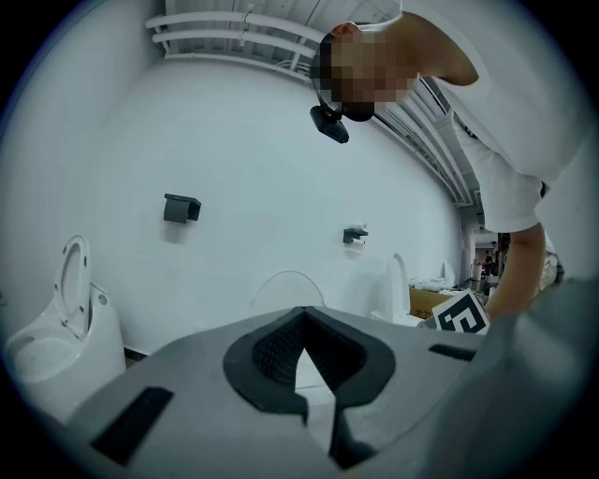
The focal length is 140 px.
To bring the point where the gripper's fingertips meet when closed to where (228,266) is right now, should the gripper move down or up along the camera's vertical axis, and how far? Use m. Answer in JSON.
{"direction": "down", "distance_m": 0.104}

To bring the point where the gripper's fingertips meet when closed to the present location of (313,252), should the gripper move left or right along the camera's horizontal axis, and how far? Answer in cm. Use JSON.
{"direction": "right", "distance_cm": 8.3}

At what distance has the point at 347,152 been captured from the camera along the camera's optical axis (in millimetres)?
1117

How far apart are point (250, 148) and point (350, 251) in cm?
103.1

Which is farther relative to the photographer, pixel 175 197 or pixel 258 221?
pixel 258 221

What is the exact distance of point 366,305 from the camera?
1.118 meters

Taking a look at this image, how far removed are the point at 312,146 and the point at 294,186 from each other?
39.7 cm

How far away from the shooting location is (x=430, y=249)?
1698 mm

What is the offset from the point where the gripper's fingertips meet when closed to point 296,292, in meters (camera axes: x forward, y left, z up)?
(0.447, 0.021, -0.168)

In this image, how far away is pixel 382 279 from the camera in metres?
1.205

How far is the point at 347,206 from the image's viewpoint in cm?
107.5

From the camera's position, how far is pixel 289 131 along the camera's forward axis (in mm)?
919

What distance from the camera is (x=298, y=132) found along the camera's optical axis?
0.944 meters

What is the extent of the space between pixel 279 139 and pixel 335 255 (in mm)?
935

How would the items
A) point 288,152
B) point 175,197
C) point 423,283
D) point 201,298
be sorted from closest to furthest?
1. point 175,197
2. point 201,298
3. point 288,152
4. point 423,283

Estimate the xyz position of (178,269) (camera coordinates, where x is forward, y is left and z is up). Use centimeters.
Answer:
(63.6, 67.3, -17.6)

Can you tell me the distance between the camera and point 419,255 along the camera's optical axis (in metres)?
1.526

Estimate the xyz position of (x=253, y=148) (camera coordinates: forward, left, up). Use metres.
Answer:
(0.816, 0.305, 0.595)

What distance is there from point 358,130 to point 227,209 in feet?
4.890

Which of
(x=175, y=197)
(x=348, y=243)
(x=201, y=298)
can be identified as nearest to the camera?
(x=175, y=197)

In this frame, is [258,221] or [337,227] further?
[337,227]

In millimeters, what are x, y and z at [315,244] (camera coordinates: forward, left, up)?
(953, -111, -43)

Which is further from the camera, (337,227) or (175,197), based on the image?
(337,227)

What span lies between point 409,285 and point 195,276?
76.87 inches

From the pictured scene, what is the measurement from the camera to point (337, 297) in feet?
3.295

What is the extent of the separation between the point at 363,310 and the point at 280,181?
124.0cm

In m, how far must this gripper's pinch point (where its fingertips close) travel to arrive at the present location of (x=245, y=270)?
0.753
